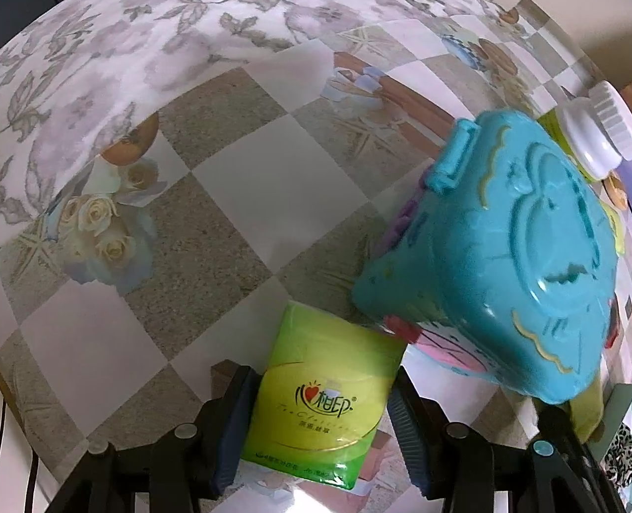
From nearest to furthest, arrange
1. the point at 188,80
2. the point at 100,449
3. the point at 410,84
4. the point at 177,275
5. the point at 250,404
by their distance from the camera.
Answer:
the point at 100,449 → the point at 250,404 → the point at 177,275 → the point at 188,80 → the point at 410,84

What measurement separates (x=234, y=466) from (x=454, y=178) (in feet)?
0.32

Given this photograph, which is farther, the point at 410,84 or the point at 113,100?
the point at 410,84

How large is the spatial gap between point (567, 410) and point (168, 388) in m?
0.21

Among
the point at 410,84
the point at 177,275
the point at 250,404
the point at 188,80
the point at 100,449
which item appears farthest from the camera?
the point at 410,84

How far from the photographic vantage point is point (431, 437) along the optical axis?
0.07 meters

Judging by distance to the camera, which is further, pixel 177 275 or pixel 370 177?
pixel 370 177

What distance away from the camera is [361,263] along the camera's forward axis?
143mm

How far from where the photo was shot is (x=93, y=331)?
111 millimetres

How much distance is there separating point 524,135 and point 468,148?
22mm

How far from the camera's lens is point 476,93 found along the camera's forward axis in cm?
19.5

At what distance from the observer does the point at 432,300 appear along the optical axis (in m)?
0.07

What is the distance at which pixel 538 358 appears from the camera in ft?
0.18

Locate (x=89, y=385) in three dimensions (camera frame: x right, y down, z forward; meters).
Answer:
(-0.108, 0.057, 0.104)

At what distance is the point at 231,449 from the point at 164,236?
97 millimetres

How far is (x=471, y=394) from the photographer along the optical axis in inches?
5.50

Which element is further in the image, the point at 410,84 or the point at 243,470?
the point at 410,84

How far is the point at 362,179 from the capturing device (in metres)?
0.15

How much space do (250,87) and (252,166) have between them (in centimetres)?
5.6

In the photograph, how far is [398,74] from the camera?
0.589 feet

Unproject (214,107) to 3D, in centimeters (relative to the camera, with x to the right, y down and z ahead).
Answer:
(-5.5, -8.3, 14.7)

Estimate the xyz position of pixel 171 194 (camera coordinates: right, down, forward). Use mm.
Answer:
(-69, -31, 132)
